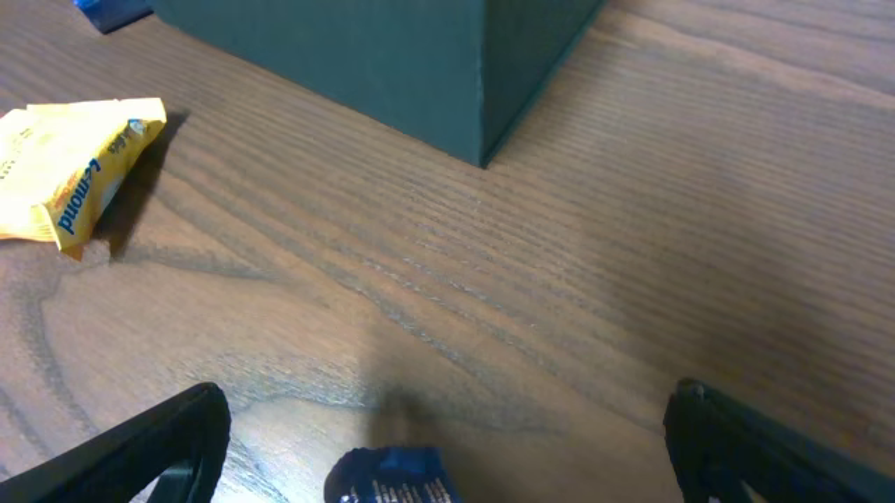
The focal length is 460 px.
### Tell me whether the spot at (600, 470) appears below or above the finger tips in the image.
below

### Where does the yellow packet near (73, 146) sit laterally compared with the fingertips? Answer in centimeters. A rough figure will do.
left 14 centimeters

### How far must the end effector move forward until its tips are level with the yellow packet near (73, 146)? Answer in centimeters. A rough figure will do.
~10 centimeters

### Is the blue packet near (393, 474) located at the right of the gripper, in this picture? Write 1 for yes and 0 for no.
0

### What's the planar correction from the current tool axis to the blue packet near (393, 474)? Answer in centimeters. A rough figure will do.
left 1 centimeter, down 3 centimeters

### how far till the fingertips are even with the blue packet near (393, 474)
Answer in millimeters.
~12 millimeters

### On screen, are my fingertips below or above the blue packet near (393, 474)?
above

